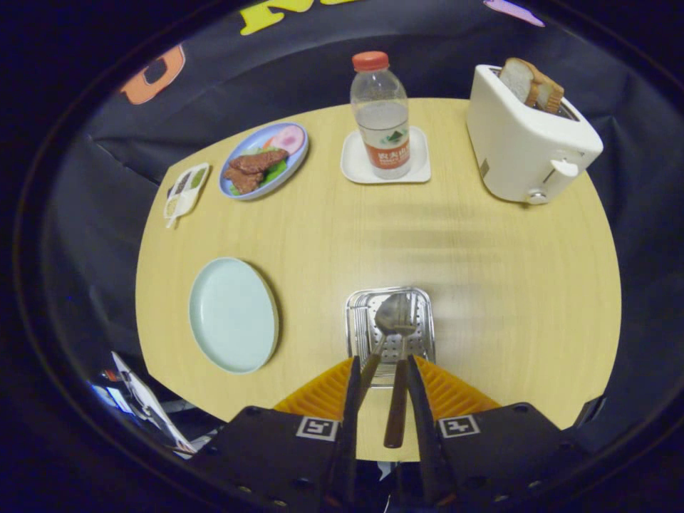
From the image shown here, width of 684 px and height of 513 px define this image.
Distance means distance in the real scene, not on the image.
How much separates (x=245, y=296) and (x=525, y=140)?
428 mm

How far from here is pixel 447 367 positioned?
0.763ft

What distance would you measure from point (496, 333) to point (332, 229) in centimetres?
28.0

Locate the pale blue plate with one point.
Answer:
(234,315)

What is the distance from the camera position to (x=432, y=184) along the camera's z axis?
0.306 meters

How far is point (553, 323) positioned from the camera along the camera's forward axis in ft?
0.653

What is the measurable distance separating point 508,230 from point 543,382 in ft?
0.883

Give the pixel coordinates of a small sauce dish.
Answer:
(185, 189)

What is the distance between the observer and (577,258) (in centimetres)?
20.6

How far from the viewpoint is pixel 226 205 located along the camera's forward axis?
0.418m

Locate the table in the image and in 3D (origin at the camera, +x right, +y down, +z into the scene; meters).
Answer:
(519, 286), at (0.230, 0.044, 0.232)

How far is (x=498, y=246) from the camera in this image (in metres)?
0.255

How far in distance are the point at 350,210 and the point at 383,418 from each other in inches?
13.62

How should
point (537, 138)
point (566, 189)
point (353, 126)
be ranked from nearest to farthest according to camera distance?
point (537, 138) < point (566, 189) < point (353, 126)

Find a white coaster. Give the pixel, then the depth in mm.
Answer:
(357, 167), 341 mm

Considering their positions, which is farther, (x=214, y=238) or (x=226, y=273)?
(x=214, y=238)

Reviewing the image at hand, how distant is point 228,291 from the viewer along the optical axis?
0.349 metres

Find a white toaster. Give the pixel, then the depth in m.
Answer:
(526, 139), 0.134 m

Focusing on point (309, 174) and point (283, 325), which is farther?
point (309, 174)

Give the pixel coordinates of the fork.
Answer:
[398,404]

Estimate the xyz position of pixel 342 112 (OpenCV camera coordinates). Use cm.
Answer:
(-1.7, -36.0, 40.6)

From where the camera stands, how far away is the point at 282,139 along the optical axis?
0.400 meters

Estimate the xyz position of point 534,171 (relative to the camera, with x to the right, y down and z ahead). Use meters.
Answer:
(0.204, -0.112, 0.167)
